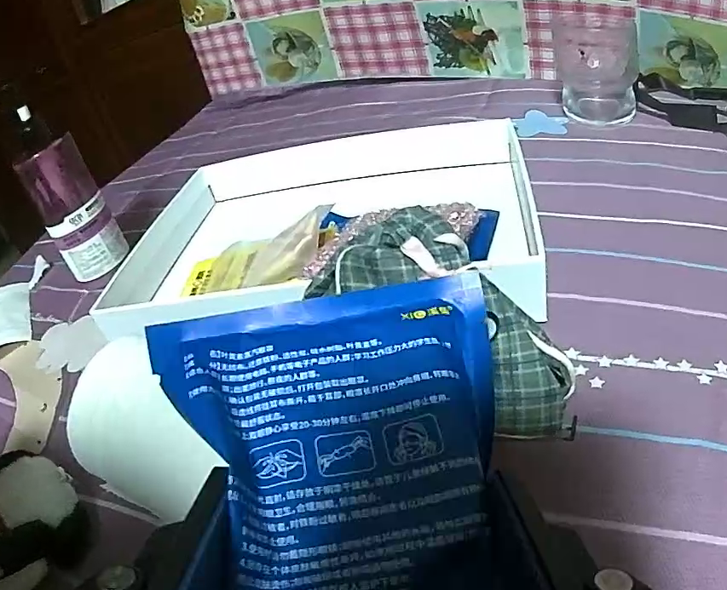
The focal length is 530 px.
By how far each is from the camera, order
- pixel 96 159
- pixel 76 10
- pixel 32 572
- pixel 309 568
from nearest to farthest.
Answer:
pixel 309 568 < pixel 32 572 < pixel 76 10 < pixel 96 159

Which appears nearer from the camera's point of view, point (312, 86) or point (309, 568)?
point (309, 568)

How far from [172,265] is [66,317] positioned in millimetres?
104

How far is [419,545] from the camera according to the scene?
0.097 m

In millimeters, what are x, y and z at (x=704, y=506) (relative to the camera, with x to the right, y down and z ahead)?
(130, 76, 156)

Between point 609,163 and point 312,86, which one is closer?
point 609,163

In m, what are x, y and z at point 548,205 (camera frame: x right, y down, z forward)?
(0.125, -0.063, 0.338)

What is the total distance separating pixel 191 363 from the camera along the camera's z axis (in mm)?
105

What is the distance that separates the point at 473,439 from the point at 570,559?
1.42 inches

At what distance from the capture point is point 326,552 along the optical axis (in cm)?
9.6

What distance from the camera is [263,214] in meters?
0.413

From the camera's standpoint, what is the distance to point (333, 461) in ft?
0.336

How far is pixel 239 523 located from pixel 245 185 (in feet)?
1.251

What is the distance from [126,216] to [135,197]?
51 millimetres

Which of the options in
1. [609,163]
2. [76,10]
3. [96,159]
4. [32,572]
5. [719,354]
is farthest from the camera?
[96,159]

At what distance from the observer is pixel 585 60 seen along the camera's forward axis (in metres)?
0.390

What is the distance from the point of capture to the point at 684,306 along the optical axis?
0.237 metres

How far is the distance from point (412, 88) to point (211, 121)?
0.996 feet

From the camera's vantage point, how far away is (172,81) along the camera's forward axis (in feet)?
2.587

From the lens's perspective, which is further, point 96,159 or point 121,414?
point 96,159

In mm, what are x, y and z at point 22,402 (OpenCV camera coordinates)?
(-240, 70, 307)

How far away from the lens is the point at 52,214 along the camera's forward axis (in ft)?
1.186

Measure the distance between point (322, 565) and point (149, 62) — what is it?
0.900m
